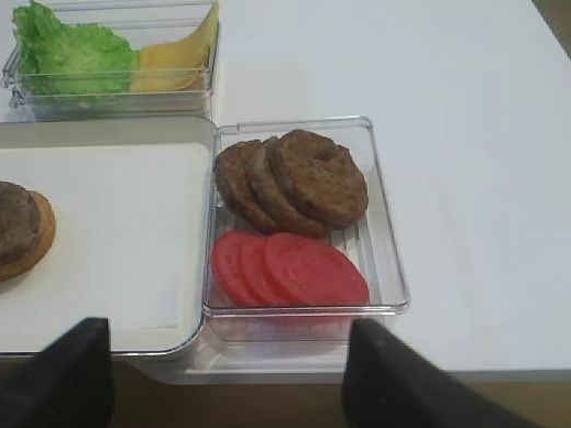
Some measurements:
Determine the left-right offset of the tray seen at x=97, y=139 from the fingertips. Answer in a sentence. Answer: The lateral move that lines the hand up with the tray seen at x=97, y=139 is 5.0in to the left.
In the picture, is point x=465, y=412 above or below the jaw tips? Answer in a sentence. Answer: In the picture, point x=465, y=412 is below the jaw tips.
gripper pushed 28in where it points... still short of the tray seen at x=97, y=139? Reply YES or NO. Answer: NO.
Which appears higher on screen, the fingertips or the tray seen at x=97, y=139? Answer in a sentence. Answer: In the picture, the tray seen at x=97, y=139 appears higher than the fingertips.
